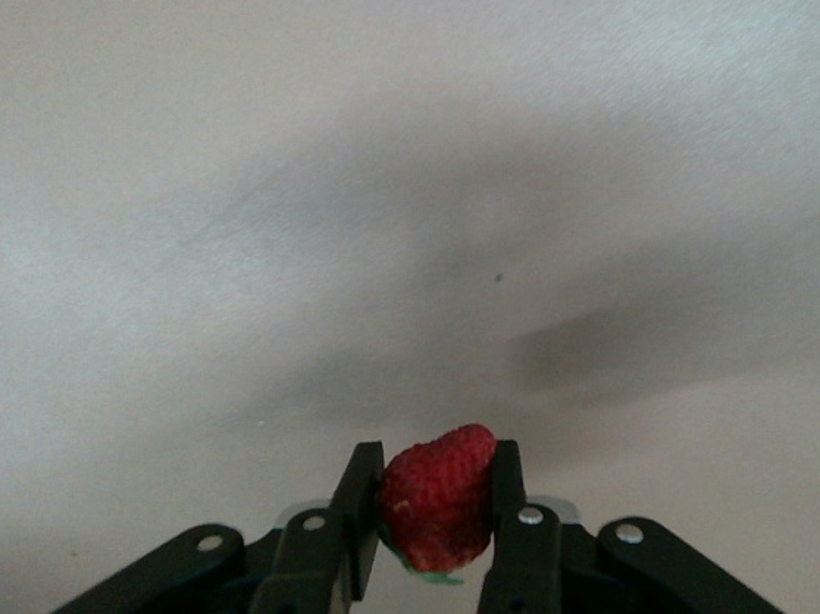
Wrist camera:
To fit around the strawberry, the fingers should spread 2.6 centimeters.
